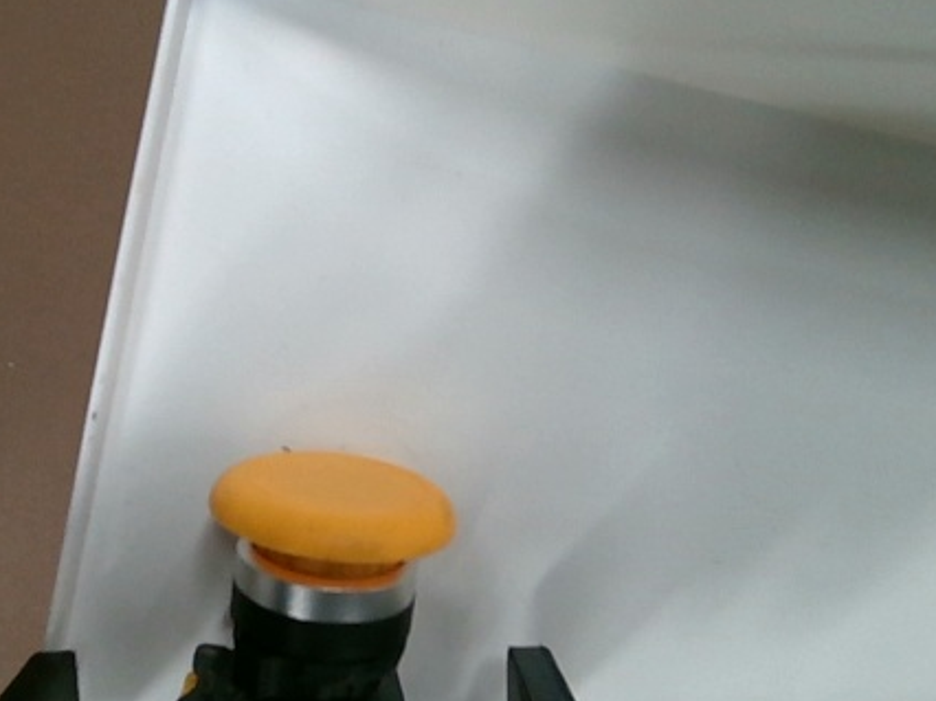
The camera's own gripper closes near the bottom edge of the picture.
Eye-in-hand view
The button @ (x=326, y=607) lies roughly 0.04 meters from the fingertips.
